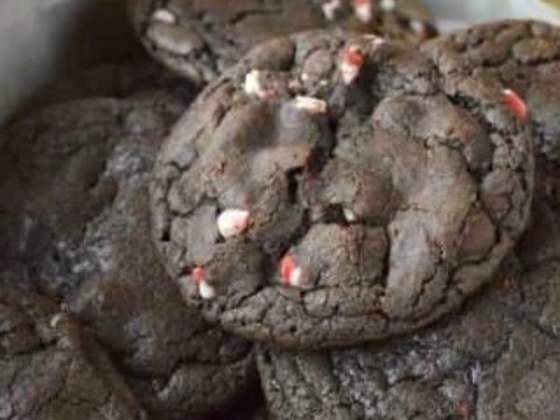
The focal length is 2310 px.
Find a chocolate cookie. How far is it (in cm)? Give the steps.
Pixel: (340, 191)
Endpoints: (154, 219), (529, 160)
Size in pixels = sqrt((529 - 154)^2 + (219 - 160)^2) = 380 px
Physical size ≈ 6.8 cm
Distance from the camera = focal length * physical size / size in pixels = 2310 * 6.8 / 380 = 41.3 cm
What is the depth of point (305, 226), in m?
0.41
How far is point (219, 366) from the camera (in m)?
0.43
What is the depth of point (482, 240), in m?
0.40
